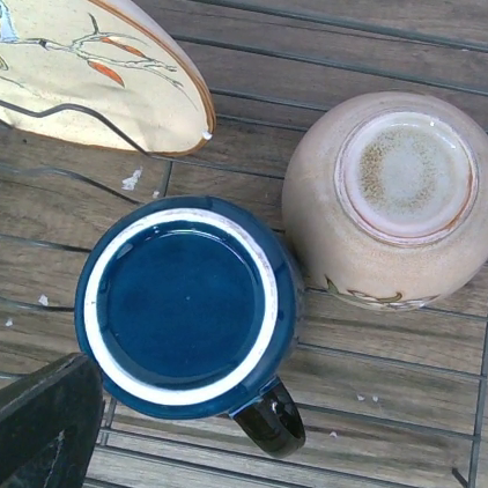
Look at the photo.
Compared with panning right, does panning the camera left carry less or more chance of the small cream bowl at (393, 197) blocking the middle of the view?
Less.
Sweeping your eyes across from the right edge, would the small cream bowl at (393, 197) be seen before or after the midpoint?
Before.
If the gripper's shell got scuffed by the dark blue mug, which side, left or right in the camera's view, would the scuff least likely be on?
Right.
Taking min over x of the image's centre point and the bird-print plate at (64, 46), which would be picked, the object or the centre?
The object.
